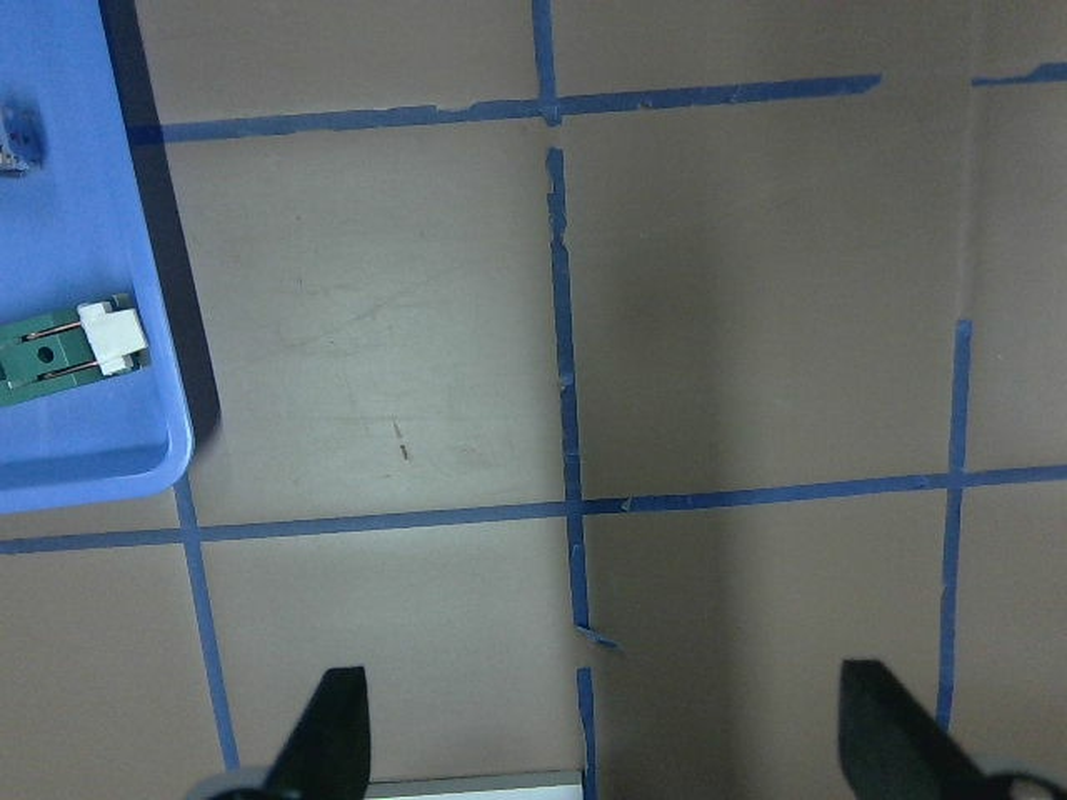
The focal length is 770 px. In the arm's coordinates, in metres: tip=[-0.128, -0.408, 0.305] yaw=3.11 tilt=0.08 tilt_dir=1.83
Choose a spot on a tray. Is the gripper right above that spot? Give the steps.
Tray: pixel (99, 475)
Going straight down, the gripper lands at: (550, 401)
Gap right in the picture ≈ -0.264 m
Gap up in the picture ≈ -0.033 m
Picture right, in the arm's axes = (cos(yaw), sin(yaw)) = (cos(3.11), sin(3.11)) = (-1.000, 0.032)
Picture up, in the arm's axes = (-sin(yaw), cos(yaw)) = (-0.032, -1.000)
Move = gap right * picture right + gap up * picture up = -0.264 * (-1.000, 0.032) + (-0.033) * (-0.032, -1.000) = (0.265, 0.025) m
Goal = tip + move = (-0.128, -0.408) + (0.265, 0.025) = (0.137, -0.383) m
Length of the move = sqrt(0.265^2 + 0.025^2) = 0.266 m
Lined up (within 0.02 m)? 0.266 >= 0.02, so no
